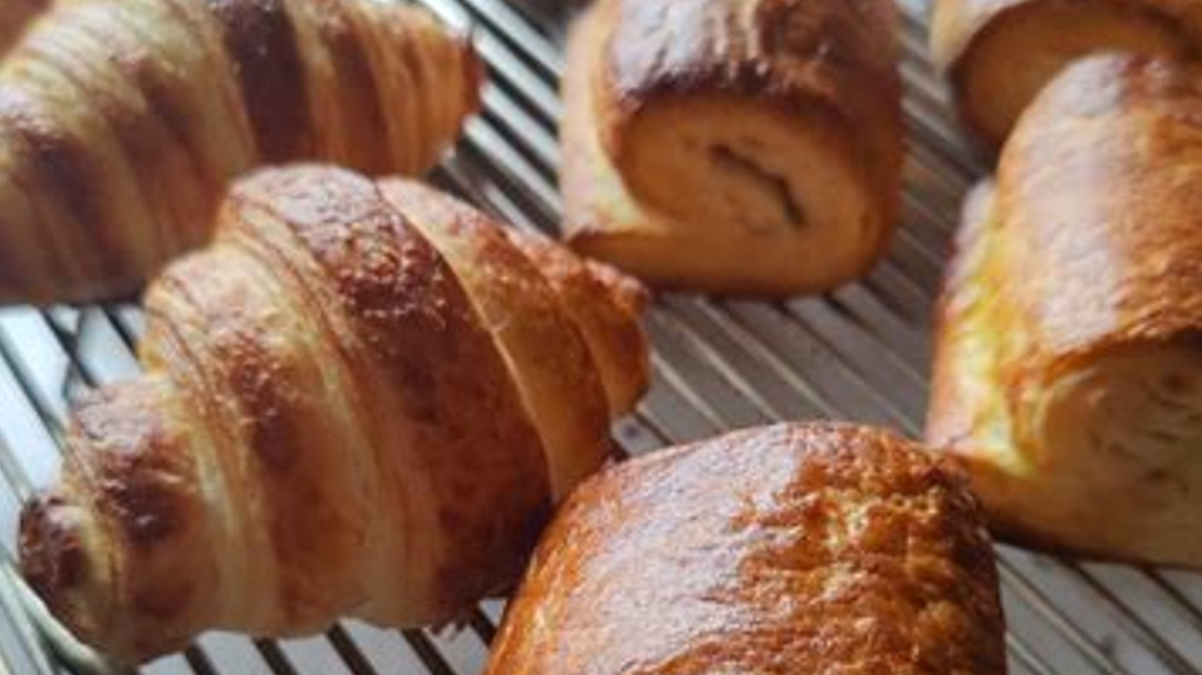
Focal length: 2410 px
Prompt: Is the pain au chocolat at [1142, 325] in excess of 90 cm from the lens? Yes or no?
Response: no

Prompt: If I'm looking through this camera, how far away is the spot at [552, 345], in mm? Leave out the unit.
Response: 377

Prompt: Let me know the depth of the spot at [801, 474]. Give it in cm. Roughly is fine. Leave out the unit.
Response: 34

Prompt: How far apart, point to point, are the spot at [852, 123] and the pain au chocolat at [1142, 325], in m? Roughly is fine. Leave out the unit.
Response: 0.08

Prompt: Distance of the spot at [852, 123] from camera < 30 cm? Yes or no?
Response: no

